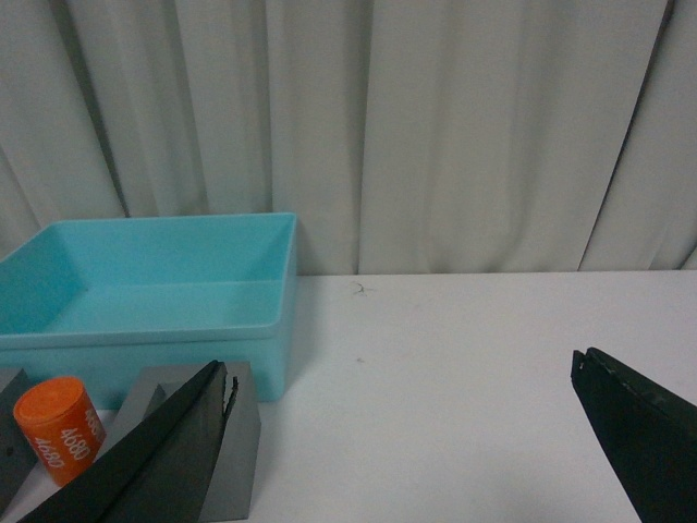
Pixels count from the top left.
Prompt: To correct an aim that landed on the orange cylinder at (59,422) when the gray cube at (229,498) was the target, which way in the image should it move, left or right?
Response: Right

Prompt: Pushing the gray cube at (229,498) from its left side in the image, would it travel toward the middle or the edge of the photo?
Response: The middle

